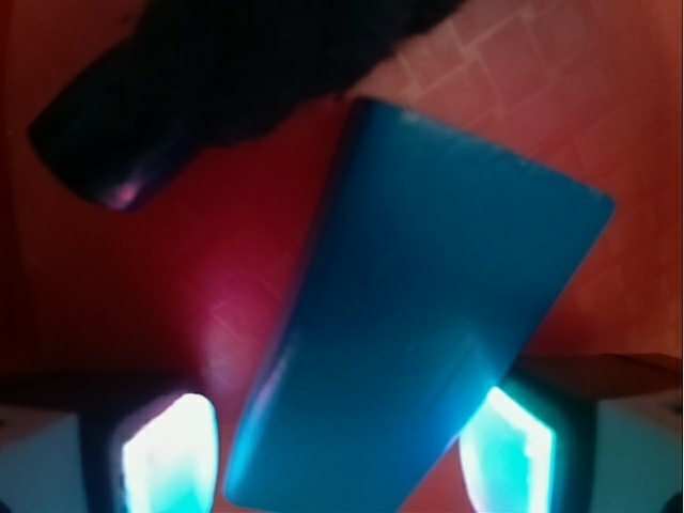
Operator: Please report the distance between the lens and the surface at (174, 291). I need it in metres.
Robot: Its depth is about 0.06 m.
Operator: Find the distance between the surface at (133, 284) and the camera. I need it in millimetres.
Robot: The depth is 62 mm.
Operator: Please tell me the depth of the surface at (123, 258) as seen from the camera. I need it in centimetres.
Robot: Somewhere near 6 cm.
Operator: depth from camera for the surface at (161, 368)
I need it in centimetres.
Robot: The surface at (161, 368) sits about 7 cm away.
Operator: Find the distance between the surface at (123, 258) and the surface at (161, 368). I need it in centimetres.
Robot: It comes to 2 cm.
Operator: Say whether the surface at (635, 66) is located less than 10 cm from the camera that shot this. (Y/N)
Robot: Y.
